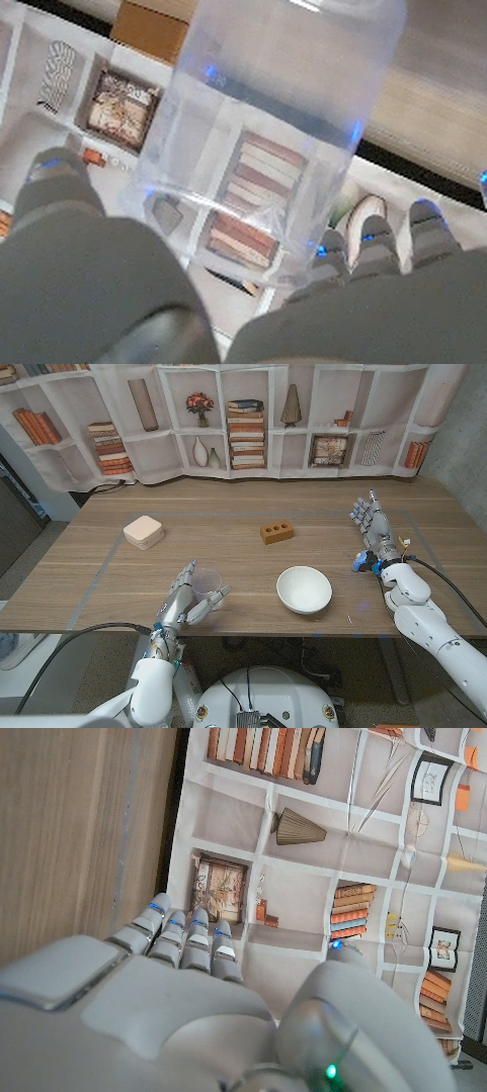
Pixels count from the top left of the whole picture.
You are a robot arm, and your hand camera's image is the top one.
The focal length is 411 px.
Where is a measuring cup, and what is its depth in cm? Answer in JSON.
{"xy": [276, 64], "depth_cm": 13.1}
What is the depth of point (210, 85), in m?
0.135
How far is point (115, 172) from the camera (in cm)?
82.6
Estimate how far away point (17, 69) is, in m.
0.871
